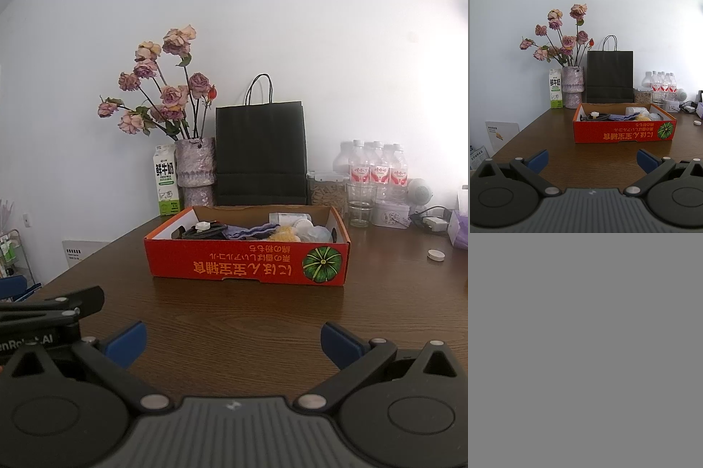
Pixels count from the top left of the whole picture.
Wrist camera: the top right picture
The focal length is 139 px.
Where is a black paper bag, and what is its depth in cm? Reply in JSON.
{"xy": [610, 77], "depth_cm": 71.9}
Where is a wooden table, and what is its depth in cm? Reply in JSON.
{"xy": [557, 140], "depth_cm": 43.0}
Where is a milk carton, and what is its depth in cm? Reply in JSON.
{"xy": [555, 88], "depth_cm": 77.1}
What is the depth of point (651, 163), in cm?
10.4
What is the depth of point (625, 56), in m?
0.67
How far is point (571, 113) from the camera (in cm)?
69.1
